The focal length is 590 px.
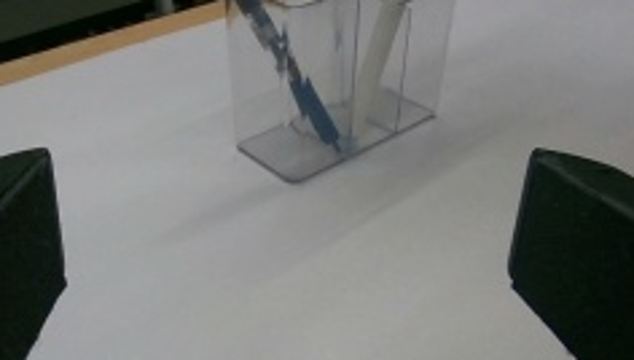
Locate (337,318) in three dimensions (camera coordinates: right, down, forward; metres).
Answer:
(0.008, 0.060, 0.254)

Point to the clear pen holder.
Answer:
(342, 57)

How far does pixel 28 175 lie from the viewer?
3.18 inches

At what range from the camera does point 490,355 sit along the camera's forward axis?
0.786 feet

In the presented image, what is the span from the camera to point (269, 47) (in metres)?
0.297

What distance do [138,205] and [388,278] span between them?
14.2 cm

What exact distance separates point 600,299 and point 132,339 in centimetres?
20.0

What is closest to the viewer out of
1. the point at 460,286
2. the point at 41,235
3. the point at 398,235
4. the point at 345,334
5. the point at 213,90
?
the point at 41,235

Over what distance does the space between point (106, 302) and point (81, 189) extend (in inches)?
3.81

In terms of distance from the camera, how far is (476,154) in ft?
1.189

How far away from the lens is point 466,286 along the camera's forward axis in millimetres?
272

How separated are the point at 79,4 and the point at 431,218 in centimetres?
166.3

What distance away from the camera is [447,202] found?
324 mm

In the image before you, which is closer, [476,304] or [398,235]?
[476,304]

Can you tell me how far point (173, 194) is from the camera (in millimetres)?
327

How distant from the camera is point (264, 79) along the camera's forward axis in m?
0.311

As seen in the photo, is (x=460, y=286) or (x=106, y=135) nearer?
(x=460, y=286)

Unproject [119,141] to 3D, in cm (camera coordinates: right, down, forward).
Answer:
(-13.0, -2.6, 37.3)
